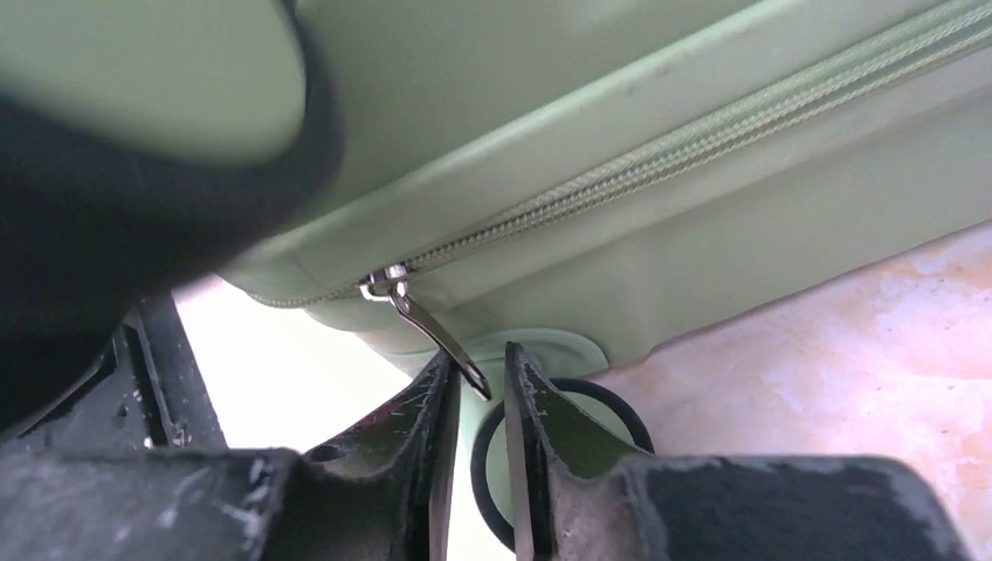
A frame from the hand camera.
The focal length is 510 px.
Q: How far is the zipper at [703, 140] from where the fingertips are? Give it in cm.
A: 8.1
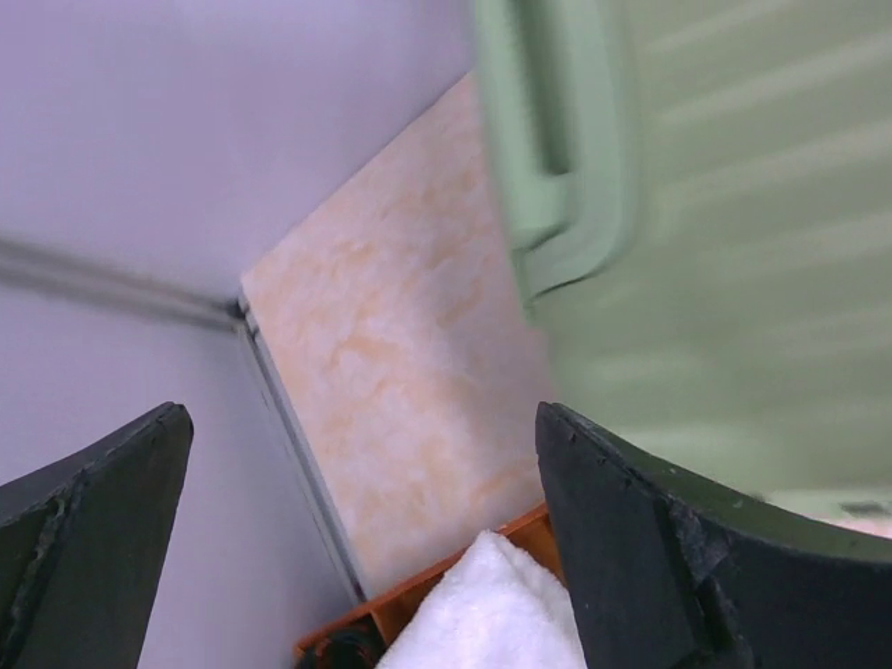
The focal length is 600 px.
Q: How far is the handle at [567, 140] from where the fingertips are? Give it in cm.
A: 16.8
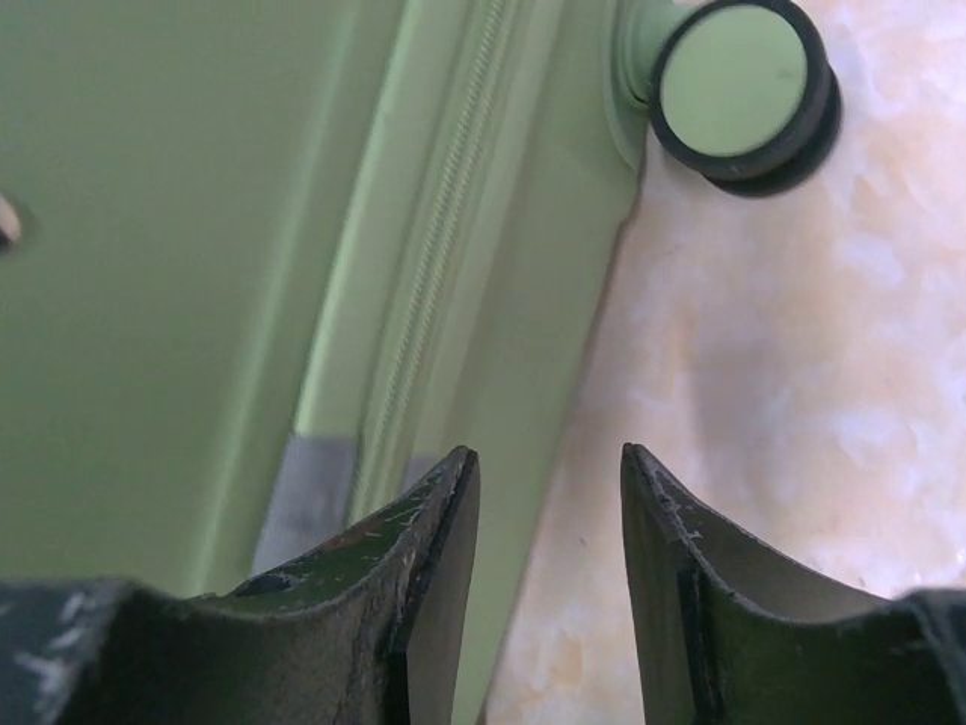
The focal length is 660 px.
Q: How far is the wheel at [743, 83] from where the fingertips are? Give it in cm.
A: 14.0
